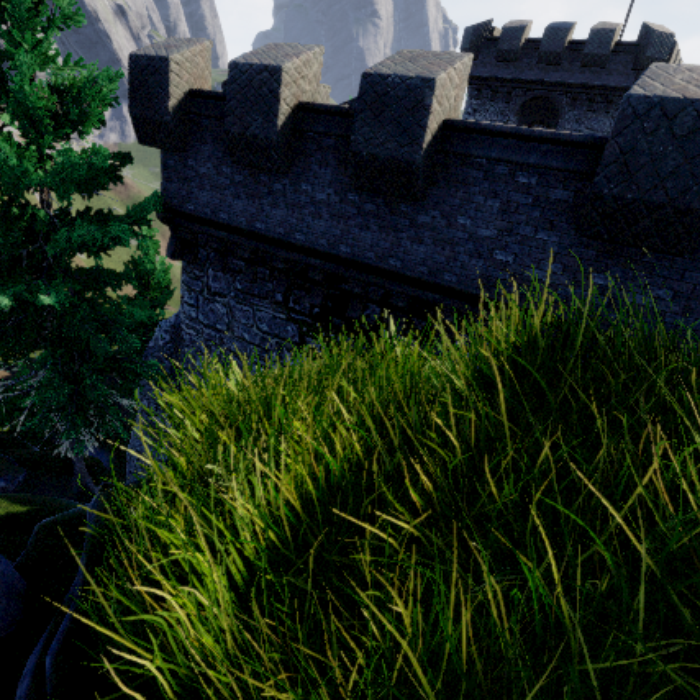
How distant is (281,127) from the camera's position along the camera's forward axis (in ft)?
33.5

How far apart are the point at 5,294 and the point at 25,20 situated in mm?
4941

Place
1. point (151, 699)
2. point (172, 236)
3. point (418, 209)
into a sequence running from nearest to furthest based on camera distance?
1. point (151, 699)
2. point (418, 209)
3. point (172, 236)

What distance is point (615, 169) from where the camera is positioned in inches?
296

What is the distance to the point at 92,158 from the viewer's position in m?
9.78

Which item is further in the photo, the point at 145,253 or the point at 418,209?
the point at 145,253

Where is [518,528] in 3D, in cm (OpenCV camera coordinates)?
(64, 69, 201)

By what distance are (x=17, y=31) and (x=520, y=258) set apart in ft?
31.6

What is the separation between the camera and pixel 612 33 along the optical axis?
104 feet

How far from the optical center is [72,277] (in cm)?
1245

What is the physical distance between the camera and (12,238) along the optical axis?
10277mm

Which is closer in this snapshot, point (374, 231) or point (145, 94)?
point (374, 231)

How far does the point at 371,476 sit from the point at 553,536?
0.90m

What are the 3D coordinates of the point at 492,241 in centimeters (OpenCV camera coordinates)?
(231, -175, 906)

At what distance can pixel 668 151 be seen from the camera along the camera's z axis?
7.18 m

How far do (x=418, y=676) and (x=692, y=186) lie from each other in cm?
750

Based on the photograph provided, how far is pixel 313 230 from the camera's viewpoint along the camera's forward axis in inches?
427

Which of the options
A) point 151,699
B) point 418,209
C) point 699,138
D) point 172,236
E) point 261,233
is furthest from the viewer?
point 172,236

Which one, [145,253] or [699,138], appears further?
[145,253]

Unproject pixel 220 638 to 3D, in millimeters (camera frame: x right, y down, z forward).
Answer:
(-486, 1078, 1840)

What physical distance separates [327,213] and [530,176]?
381 cm

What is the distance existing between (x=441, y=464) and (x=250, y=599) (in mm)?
981

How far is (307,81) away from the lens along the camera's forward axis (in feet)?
34.3
